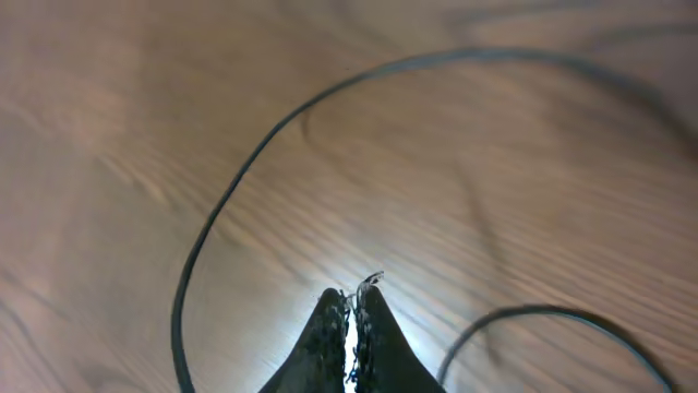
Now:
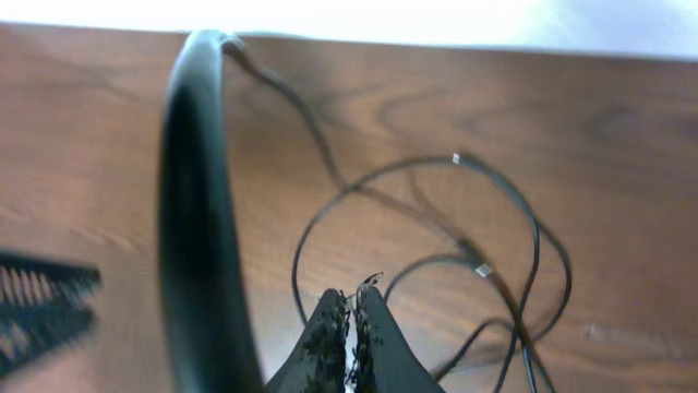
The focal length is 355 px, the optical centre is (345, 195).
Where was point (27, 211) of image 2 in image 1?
[52, 122]
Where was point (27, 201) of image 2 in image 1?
[53, 110]
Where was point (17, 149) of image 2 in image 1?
[44, 38]
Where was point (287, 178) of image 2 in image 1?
[391, 143]
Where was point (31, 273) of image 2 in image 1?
moved
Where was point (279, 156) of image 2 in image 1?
[384, 104]
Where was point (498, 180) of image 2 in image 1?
out of view
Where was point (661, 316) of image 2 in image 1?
out of view
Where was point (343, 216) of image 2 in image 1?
[477, 227]
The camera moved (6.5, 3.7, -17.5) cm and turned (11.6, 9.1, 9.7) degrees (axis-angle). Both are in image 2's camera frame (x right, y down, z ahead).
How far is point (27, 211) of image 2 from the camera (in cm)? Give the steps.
Same point in image 1: (52, 122)
Lens distortion: small
With the camera's turn undone = (52, 122) rotated by (-11.6, -9.1, -9.7) degrees = (-59, 252)
Disparity in x = -59 - 27 = -86 px
Pixels from centre = -59 - 345 = -404 px
Depth = (focal length * move right - pixels from centre * move ahead) / disparity = (355 * 6.5 - (-404) * (-17.5)) / (-86) = (2307.5 - 7070) / (-86) = -4762.5 / (-86) = 55.4 cm
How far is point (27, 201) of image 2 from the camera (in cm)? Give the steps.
Same point in image 1: (53, 110)
Lens distortion: small
With the camera's turn undone = (53, 110) rotated by (-11.6, -9.1, -9.7) degrees = (-57, 238)
Disparity in x = -57 - 27 = -84 px
Pixels from centre = -57 - 345 = -402 px
Depth = (focal length * move right - pixels from centre * move ahead) / disparity = (355 * 6.5 - (-402) * (-17.5)) / (-84) = (2307.5 - 7035) / (-84) = -4727.5 / (-84) = 56.3 cm
